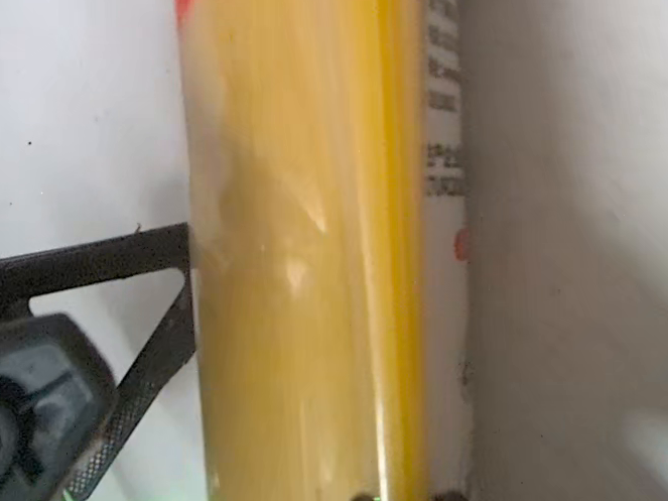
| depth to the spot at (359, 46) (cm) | 8 |
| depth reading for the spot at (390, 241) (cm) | 8 |
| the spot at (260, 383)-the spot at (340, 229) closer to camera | spot at (340, 229) |
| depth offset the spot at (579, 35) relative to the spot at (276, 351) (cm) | -2 |
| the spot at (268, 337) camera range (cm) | 11 |
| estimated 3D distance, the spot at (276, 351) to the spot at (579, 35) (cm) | 7 |
